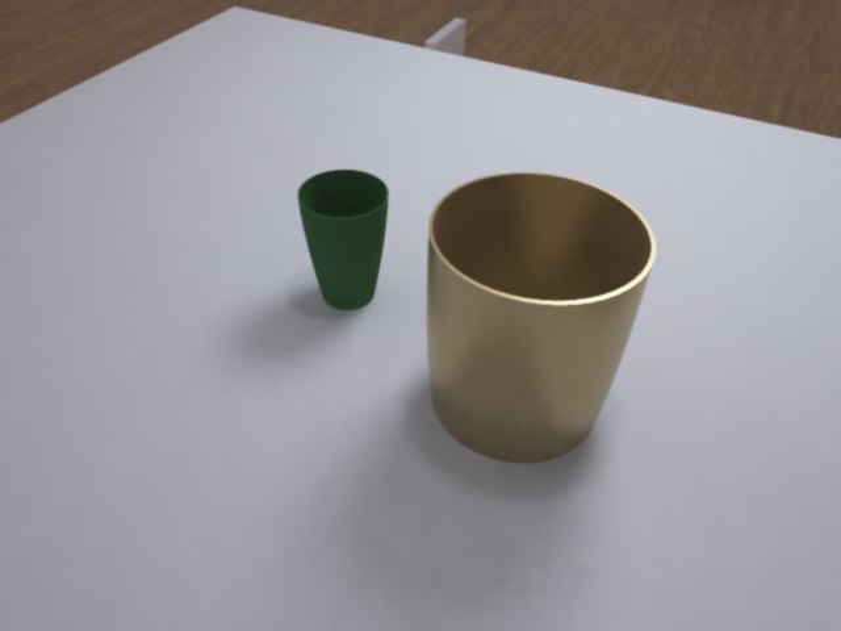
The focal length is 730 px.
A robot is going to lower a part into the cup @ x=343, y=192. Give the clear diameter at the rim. 2.3 inches
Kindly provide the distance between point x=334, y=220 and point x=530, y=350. 6.7 inches
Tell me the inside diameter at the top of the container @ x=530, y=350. 4.6 inches
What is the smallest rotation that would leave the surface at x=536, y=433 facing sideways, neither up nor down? 4 degrees
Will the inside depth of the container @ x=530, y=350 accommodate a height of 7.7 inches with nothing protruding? no
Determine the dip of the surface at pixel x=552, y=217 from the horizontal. 89 degrees
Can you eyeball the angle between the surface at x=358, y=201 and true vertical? 5 degrees
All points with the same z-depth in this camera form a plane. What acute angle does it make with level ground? 48 degrees
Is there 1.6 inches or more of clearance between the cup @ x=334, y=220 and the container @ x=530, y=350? yes
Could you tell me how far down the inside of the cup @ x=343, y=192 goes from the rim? 3.4 inches
